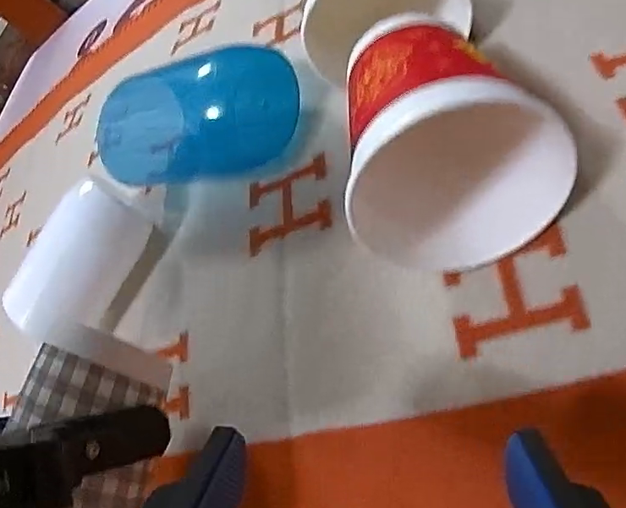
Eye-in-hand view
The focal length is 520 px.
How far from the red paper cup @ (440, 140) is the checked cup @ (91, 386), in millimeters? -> Roughly 133 millimeters
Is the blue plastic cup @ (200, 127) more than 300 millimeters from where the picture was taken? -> No
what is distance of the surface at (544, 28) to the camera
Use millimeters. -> Roughly 202 millimeters
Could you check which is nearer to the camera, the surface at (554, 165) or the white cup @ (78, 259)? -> The surface at (554, 165)
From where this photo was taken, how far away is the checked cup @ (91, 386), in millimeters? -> Roughly 155 millimeters
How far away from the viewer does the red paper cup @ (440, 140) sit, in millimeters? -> Roughly 144 millimeters
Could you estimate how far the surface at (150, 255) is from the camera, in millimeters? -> Roughly 287 millimeters
